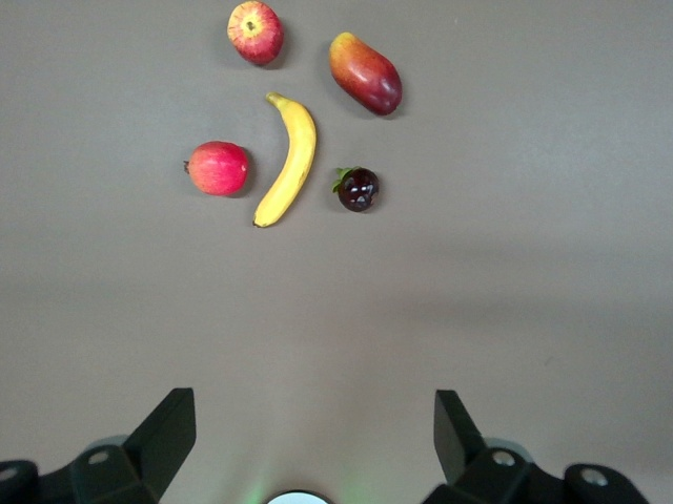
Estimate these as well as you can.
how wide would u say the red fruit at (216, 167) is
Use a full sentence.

From the image, the width of the red fruit at (216, 167) is estimated at 8.3 cm.

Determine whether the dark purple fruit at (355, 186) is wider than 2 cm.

yes

